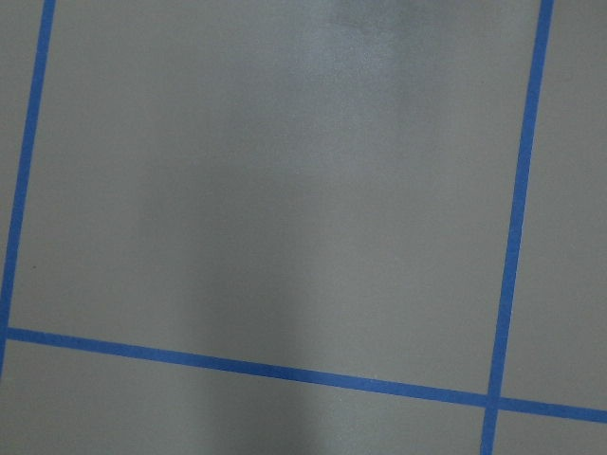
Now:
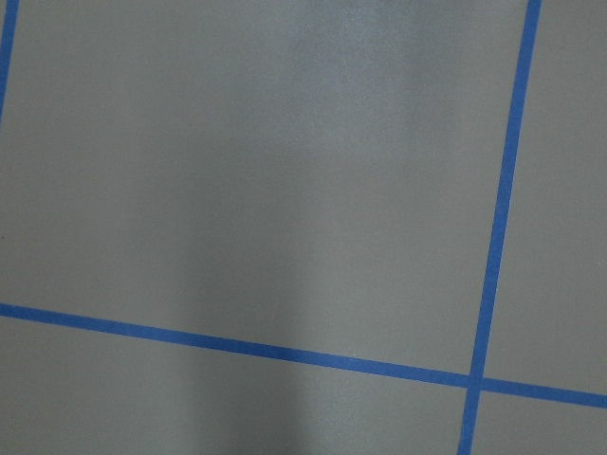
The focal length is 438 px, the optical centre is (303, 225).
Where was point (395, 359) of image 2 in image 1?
[411, 379]
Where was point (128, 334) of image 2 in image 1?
[143, 357]
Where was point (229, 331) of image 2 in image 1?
[245, 353]
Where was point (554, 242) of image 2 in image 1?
[569, 259]
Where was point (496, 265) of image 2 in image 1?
[511, 284]
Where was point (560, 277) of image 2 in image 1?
[575, 294]
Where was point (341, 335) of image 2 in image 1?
[358, 355]
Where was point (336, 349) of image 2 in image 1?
[352, 370]
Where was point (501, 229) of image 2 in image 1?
[515, 247]
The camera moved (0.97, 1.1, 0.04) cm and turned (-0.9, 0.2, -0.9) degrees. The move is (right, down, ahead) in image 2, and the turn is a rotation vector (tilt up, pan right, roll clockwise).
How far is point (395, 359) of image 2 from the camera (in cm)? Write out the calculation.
Match in image 1: (411, 379)
Lens distortion: small
Without the rotation = (411, 379) rotated by (0.9, -0.2, 0.9) degrees = (406, 373)
Disparity in y = 373 − 359 = 14 px
Pixels from centre = 373 − 225 = 148 px
Depth = (focal length × move down − pixels from centre × move ahead) / disparity = (438 × 1.1 − 148 × 0.04) / 14 = (481.8 − 5.92) / 14 = 475.88 / 14 = 34.0 cm
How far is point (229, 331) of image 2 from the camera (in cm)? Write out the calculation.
Match in image 1: (245, 353)
Lens distortion: small
Without the rotation = (245, 353) rotated by (0.9, -0.2, 0.9) degrees = (242, 345)
Disparity in y = 345 − 331 = 14 px
Pixels from centre = 345 − 225 = 120 px
Depth = (focal length × move down − pixels from centre × move ahead) / disparity = (438 × 1.1 − 120 × 0.04) / 14 = (481.8 − 4.8) / 14 = 477 / 14 = 34.1 cm
